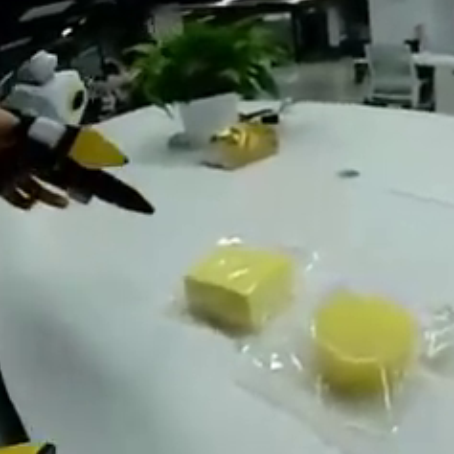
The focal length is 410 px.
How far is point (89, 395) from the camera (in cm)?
31.2
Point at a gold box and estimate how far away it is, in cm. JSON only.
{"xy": [244, 140], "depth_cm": 76.8}
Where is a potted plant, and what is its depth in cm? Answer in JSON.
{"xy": [209, 58], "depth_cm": 80.4}
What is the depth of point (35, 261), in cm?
55.5
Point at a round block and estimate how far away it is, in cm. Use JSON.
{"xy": [364, 338], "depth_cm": 28.8}
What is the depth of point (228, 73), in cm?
81.4
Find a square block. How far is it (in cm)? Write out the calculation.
Pixel: (238, 284)
Edges: (184, 278), (292, 297)
Apparent size = √((292 - 184)² + (297 - 278)²) = 110 px
Physical size ≈ 10.3 cm
Distance from the camera = focal length · physical size / apparent size = 410 · 10.3 / 110 = 38.4 cm
